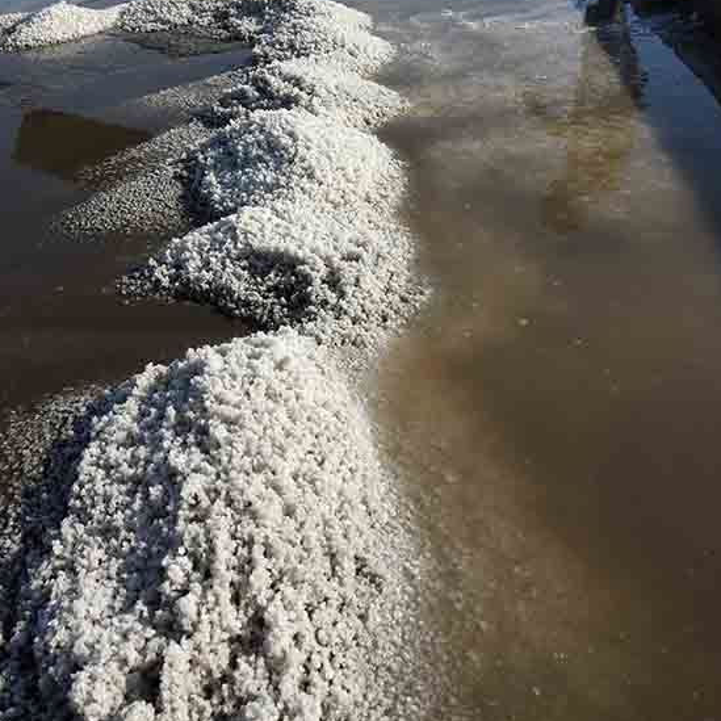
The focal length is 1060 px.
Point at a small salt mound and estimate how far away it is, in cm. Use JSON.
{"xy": [292, 269], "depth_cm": 211.4}
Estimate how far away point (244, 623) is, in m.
1.523
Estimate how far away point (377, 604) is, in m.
1.563
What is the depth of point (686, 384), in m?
1.820
